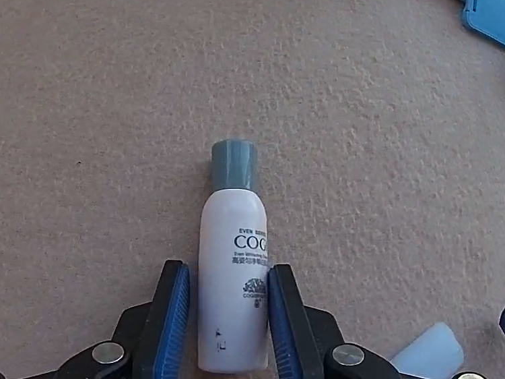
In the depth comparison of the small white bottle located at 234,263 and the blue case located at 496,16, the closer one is the small white bottle.
